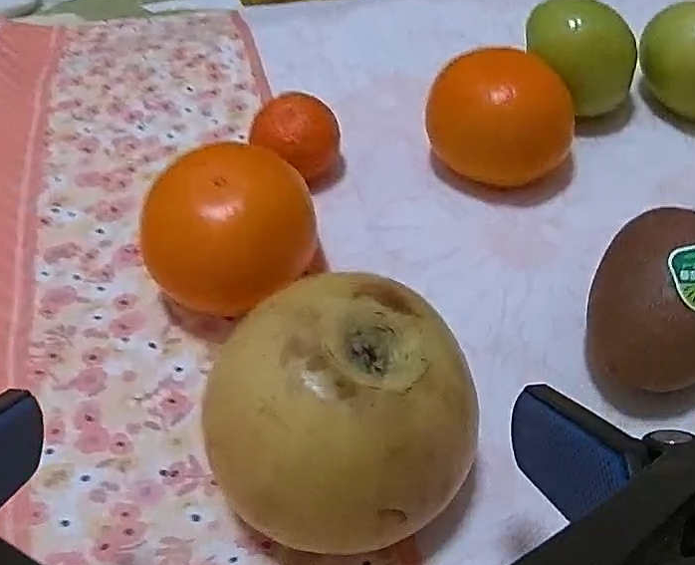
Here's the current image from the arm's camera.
Comparing how far the point at x=40, y=39 and the pear at x=340, y=414 are from the camera, the nearer is the pear at x=340, y=414.
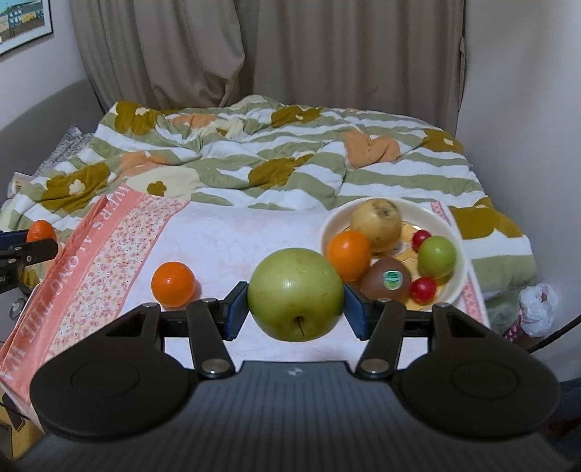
Comparing how far the kiwi at x=389, y=279 and the pear at x=377, y=220 are from the camera, the nearer is the kiwi.
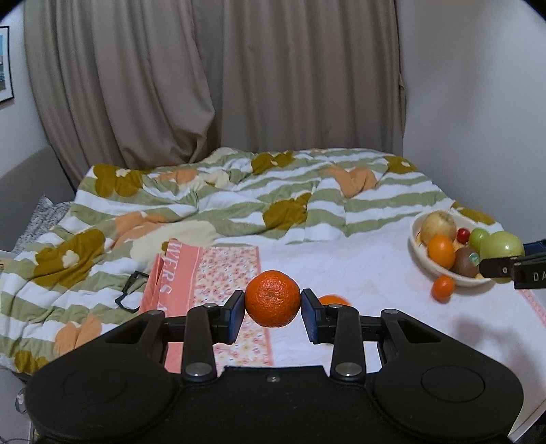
Comparing how far the small mandarin at x=272, y=298 and the bowl at x=417, y=248 are from the camera, the nearer is the small mandarin.
